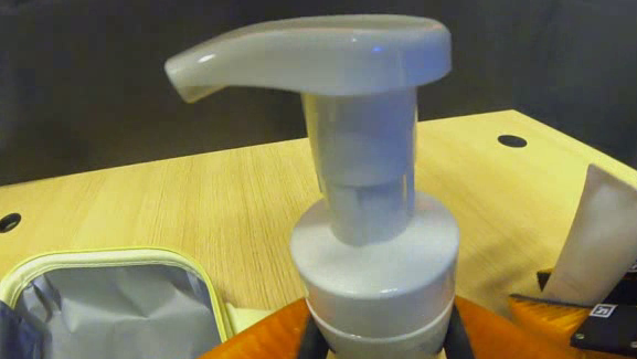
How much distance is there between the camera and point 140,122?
48.4 centimetres

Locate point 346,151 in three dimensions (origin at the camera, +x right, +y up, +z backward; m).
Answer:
(0.006, 0.007, -0.074)

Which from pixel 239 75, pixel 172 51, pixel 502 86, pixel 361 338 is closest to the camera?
pixel 239 75

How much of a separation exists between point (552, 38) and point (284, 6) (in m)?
0.516

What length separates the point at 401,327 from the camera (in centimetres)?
9.3

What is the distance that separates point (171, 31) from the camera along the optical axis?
1.290ft

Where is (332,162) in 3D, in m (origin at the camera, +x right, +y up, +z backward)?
(0.003, 0.004, -0.078)

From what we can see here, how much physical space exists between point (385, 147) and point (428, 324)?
0.067m

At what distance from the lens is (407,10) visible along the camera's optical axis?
43.6 cm

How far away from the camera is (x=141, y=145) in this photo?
20.12 inches

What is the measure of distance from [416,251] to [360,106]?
4.7 cm

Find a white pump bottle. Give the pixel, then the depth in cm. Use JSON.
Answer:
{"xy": [363, 214], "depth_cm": 8.4}

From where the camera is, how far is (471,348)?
0.095 m

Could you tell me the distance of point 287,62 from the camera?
6.4 centimetres

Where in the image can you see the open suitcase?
(103, 319)

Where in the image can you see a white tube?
(604, 236)

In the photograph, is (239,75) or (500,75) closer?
(239,75)

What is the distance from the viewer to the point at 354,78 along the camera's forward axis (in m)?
0.061

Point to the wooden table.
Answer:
(211, 192)

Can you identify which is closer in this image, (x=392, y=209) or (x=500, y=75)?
(x=392, y=209)

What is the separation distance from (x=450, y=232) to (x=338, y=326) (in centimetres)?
4.8
